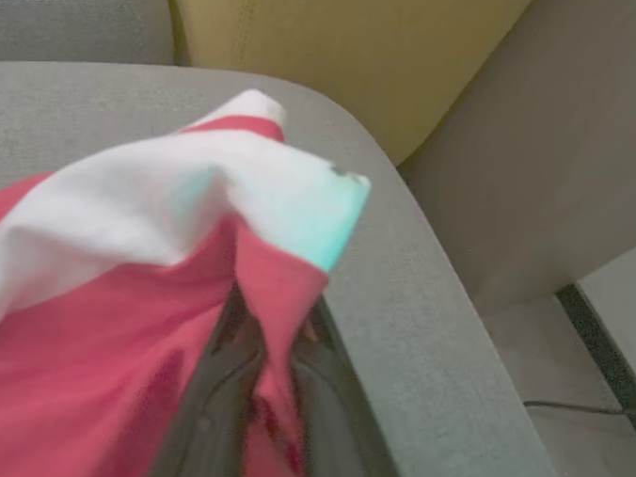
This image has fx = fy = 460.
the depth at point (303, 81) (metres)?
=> 0.419 m
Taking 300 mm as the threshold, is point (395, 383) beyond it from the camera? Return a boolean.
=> False
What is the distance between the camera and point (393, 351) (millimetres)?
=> 214 mm
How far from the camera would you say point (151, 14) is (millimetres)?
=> 379 mm
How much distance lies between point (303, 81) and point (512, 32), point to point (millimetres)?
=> 227 mm
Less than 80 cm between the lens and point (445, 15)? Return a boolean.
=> True
